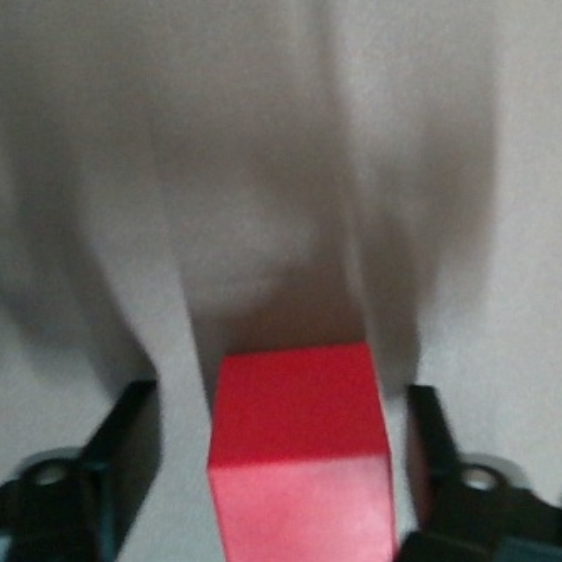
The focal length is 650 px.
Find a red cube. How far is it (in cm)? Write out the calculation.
Pixel: (302, 477)
Edge pixels: (208, 478), (389, 458)
Size in the image = √((389 − 208)² + (478 − 458)²) = 182 px
True size ≈ 3.4 cm
Distance = focal length × true size / size in the image = 650 × 3.4 / 182 = 12.1 cm
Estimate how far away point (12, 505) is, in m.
0.107
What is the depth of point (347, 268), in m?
0.150
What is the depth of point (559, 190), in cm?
14.7
